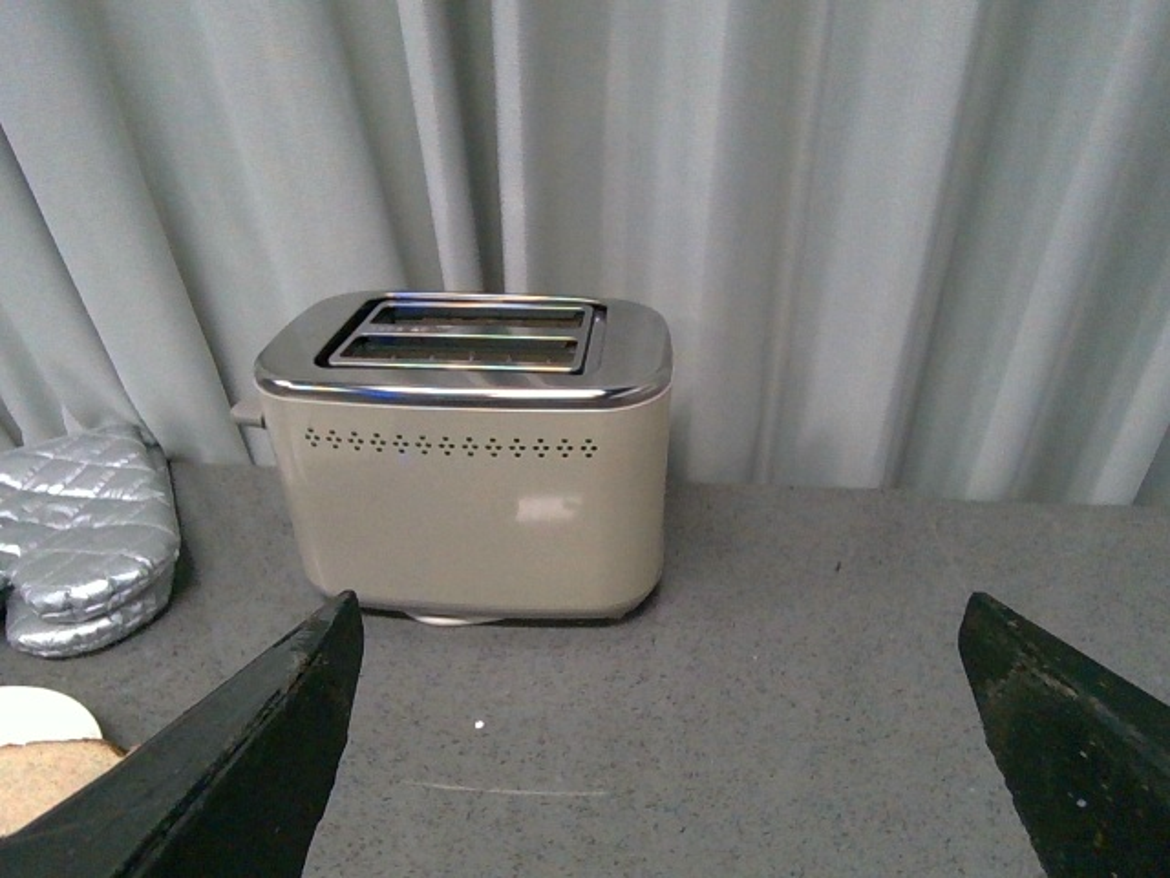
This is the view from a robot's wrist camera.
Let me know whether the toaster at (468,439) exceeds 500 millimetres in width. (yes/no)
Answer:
no
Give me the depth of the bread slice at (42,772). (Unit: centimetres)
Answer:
The range from the camera to the bread slice at (42,772) is 39 centimetres.
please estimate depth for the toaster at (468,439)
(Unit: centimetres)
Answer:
The distance between the lens and the toaster at (468,439) is 41 centimetres.
